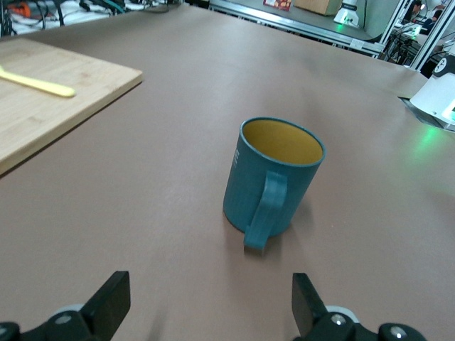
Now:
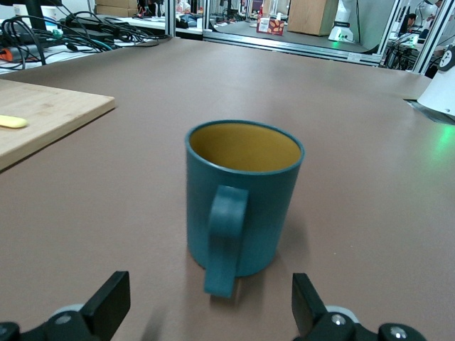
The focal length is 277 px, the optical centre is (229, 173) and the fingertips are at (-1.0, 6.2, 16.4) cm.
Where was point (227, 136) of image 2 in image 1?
[269, 130]
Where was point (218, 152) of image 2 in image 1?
[263, 143]
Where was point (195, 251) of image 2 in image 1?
[234, 217]
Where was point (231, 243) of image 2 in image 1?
[273, 213]
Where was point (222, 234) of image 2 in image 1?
[270, 206]
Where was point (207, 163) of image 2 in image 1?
[257, 152]
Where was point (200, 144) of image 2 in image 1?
[250, 135]
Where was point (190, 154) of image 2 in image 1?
[243, 143]
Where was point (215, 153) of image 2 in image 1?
[261, 143]
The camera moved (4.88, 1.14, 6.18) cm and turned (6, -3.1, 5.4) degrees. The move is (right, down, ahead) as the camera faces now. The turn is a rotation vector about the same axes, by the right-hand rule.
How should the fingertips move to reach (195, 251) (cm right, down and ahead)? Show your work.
In image 1: (234, 217)
Lens distortion: small
With the camera's turn undone = (234, 217) rotated by (-6, 3.1, -5.4) degrees = (255, 246)
Shift in x = 255 - 195 = 60 px
Pixels from centre = 255 - 229 = 26 px
Depth = (focal length * move right - pixels from centre * move ahead) / shift = (277 * 4.88 - 26 * 6.18) / 60 = (1351.76 - 160.68) / 60 = 1191.08 / 60 = 19.9 cm
Right of the camera = (x - centre x) * depth / focal length = (195 - 229) * 19.9 / 277 = -2.4 cm
Down from the camera = (y - centre y) * depth / focal length = (251 - 173) * 19.9 / 277 = 5.6 cm
From the fingertips = (right, down, depth) - fingertips = (-2.4, 5.6, 19.9) - (-1.0, 6.2, 16.4) = (-1.4, -0.6, 3.5) cm
If I closed now, would that point be between the fingertips? no
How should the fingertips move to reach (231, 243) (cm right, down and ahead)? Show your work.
In image 1: (273, 213)
Lens distortion: small
With the camera's turn undone = (273, 213) rotated by (-6, 3.1, -5.4) degrees = (295, 239)
Shift in x = 295 - 231 = 64 px
Pixels from centre = 295 - 229 = 66 px
Depth = (focal length * move right - pixels from centre * move ahead) / shift = (277 * 4.88 - 66 * 6.18) / 64 = (1351.76 - 407.88) / 64 = 943.88 / 64 = 14.7 cm
Right of the camera = (x - centre x) * depth / focal length = (231 - 229) * 14.7 / 277 = 0.1 cm
Down from the camera = (y - centre y) * depth / focal length = (243 - 173) * 14.7 / 277 = 3.7 cm
From the fingertips = (right, down, depth) - fingertips = (0.1, 3.7, 14.7) - (-1.0, 6.2, 16.4) = (1.1, -2.5, -1.7) cm
If I closed now, would that point be between the fingertips? no
